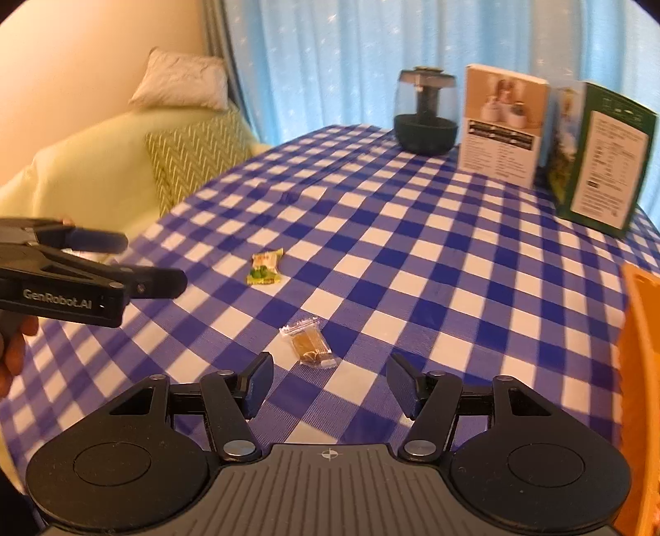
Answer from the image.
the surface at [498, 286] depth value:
257 millimetres.
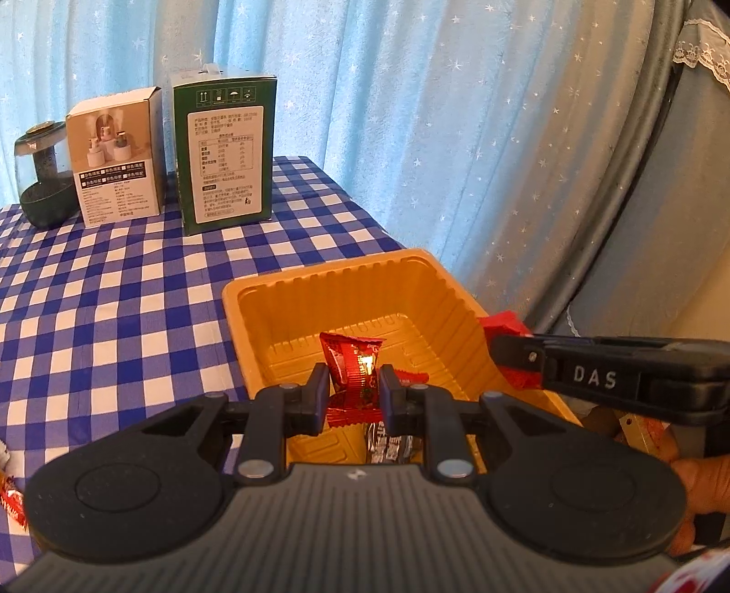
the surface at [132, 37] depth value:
476 millimetres.
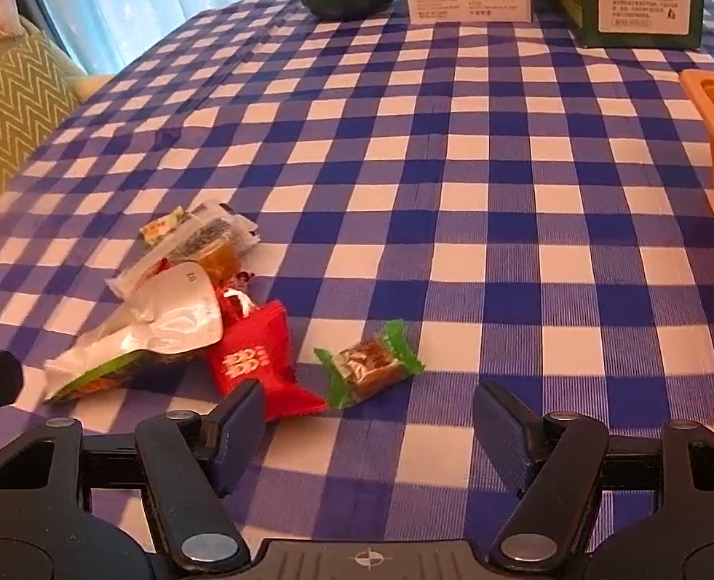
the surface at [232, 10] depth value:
715 millimetres.
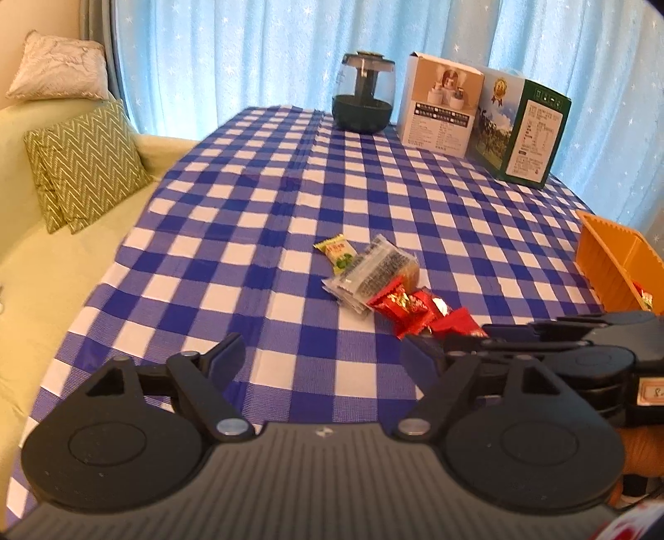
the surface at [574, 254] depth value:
354 millimetres.
